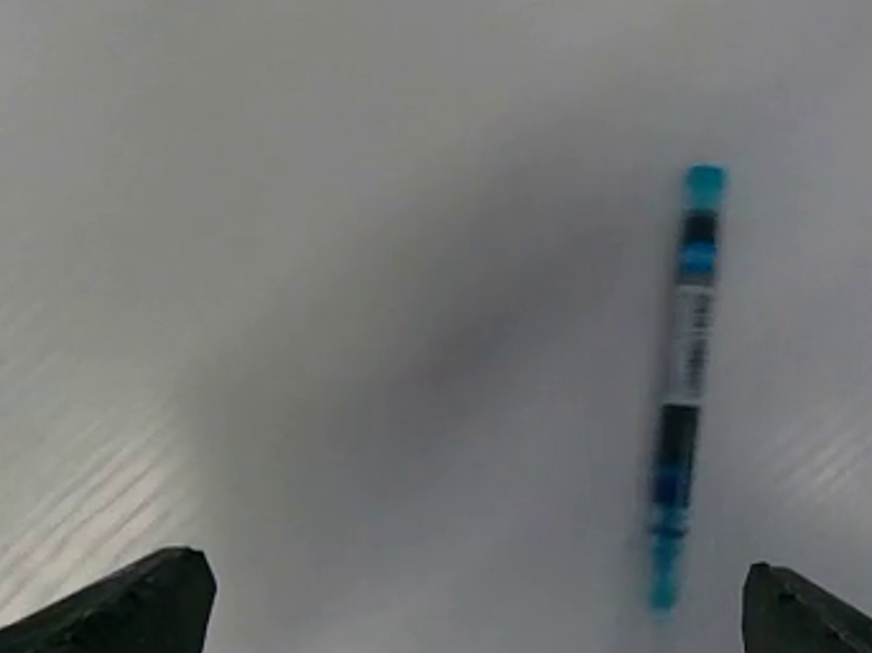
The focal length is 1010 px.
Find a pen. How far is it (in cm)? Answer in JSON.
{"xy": [682, 373], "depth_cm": 24.8}
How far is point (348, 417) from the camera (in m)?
0.238
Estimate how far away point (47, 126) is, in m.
0.221
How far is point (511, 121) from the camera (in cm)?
23.9
